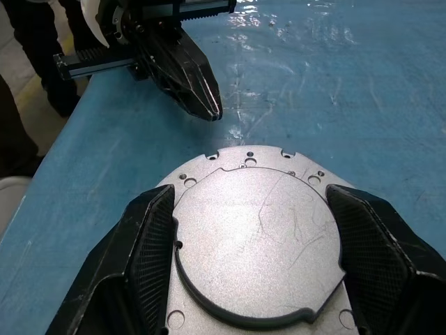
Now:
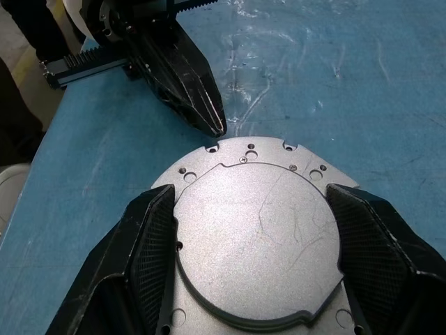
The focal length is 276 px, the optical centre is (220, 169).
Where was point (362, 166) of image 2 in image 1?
[360, 182]
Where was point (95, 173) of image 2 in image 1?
[102, 179]
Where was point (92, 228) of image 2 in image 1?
[95, 231]
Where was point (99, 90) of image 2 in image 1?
[110, 105]
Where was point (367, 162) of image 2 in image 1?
[365, 178]
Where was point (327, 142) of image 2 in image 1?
[326, 159]
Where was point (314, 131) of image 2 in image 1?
[314, 149]
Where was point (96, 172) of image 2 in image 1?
[102, 178]
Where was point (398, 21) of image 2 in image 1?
[386, 61]
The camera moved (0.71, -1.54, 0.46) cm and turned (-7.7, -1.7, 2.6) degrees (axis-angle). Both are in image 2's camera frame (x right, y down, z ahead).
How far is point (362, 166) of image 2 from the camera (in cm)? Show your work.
Match in image 1: (360, 182)
Lens distortion: small
Without the rotation = (360, 182) rotated by (7.7, 1.7, -2.6) degrees = (371, 138)
Disparity in y = 138 - 166 = -28 px
Pixels from centre = 138 - 169 = -31 px
Depth = (focal length * move down - pixels from centre * move ahead) / disparity = (276 * (-1.54) - (-31) * 0.46) / (-28) = (-425.04 - (-14.26)) / (-28) = -410.78 / (-28) = 14.7 cm
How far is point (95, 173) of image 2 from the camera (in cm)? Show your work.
Match in image 1: (102, 179)
Lens distortion: small
Without the rotation = (102, 179) rotated by (7.7, 1.7, -2.6) degrees = (111, 147)
Disparity in y = 147 - 173 = -26 px
Pixels from centre = 147 - 169 = -22 px
Depth = (focal length * move down - pixels from centre * move ahead) / disparity = (276 * (-1.54) - (-22) * 0.46) / (-26) = (-425.04 - (-10.12)) / (-26) = -414.92 / (-26) = 16.0 cm
